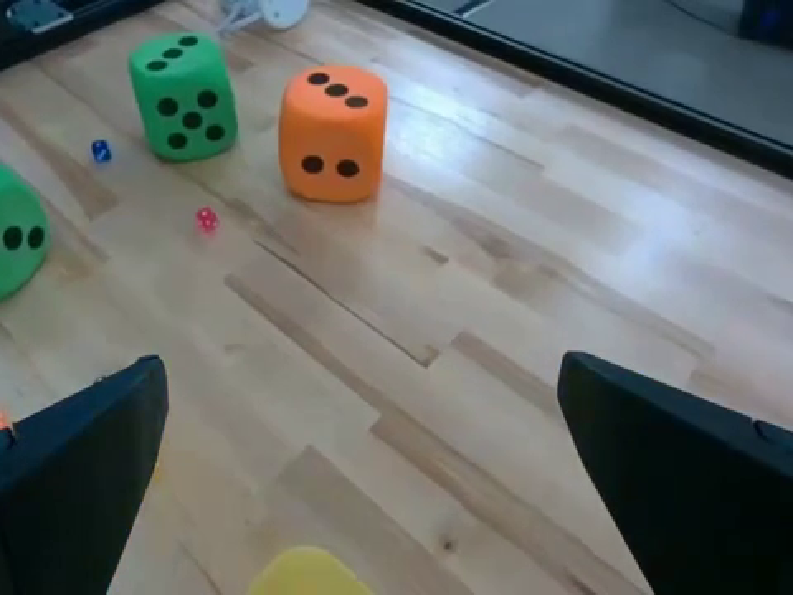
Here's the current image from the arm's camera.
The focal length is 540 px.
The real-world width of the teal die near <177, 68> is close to 7.6 centimetres.
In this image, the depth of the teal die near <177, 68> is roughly 43.2 centimetres.
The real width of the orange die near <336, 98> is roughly 7.7 centimetres.
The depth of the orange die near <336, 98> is 40.2 centimetres.
